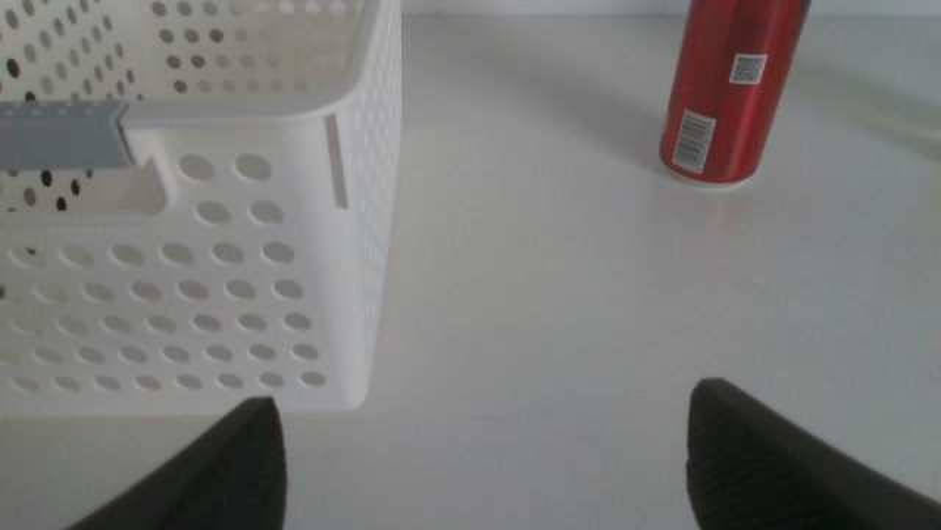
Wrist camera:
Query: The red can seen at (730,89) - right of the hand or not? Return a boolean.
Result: true
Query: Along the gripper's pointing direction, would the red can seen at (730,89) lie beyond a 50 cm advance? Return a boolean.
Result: false
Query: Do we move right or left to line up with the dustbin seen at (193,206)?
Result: left
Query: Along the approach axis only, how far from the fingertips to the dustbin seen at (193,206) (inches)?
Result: 3.8
